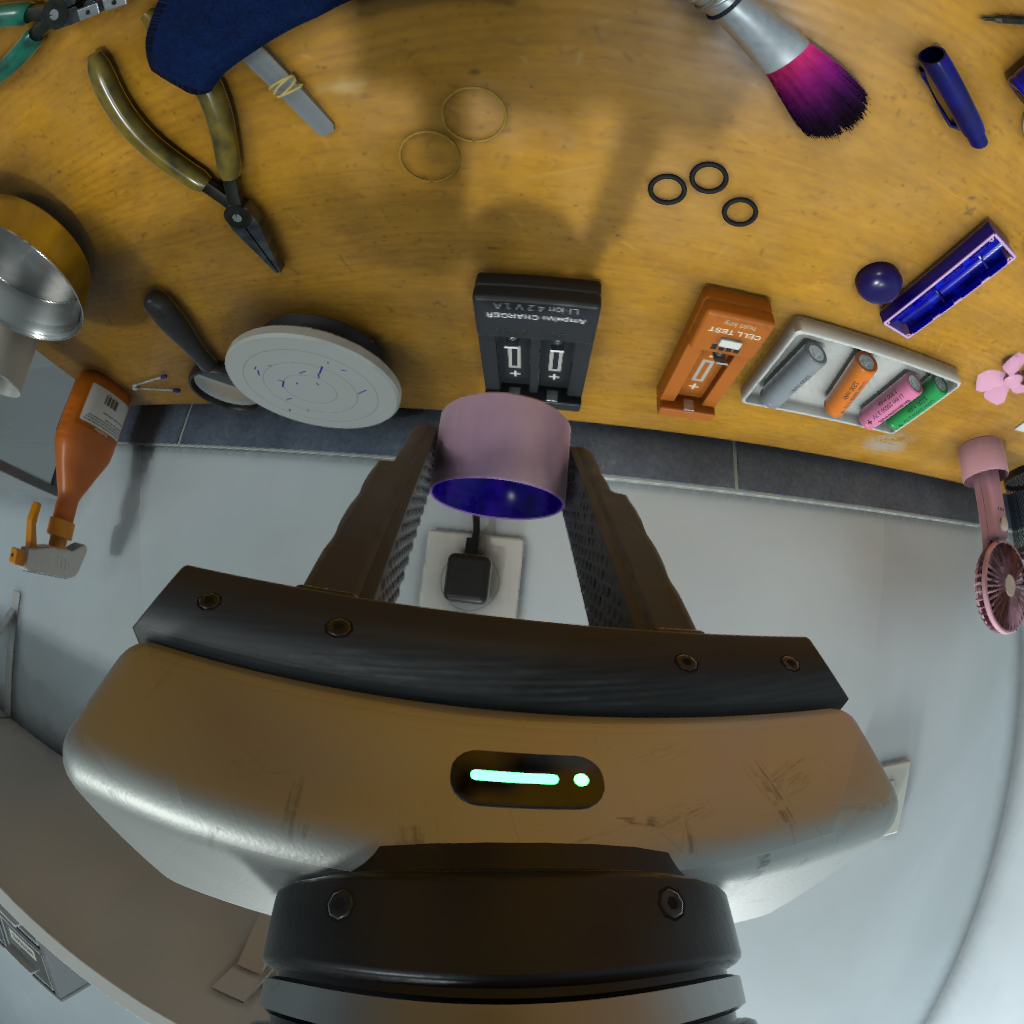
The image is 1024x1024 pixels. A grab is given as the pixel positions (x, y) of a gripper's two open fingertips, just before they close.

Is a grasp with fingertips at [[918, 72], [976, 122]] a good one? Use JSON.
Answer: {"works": false, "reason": "too_narrow"}

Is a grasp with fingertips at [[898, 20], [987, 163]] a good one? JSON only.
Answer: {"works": true}

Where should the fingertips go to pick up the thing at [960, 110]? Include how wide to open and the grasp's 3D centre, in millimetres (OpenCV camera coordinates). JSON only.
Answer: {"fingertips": [[916, 115], [981, 81]], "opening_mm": 39, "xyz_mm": [173, -163, 74]}

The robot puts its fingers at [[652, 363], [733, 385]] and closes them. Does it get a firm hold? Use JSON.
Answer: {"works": true}

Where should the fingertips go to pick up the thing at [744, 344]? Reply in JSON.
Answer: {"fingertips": [[657, 348], [748, 366]]}

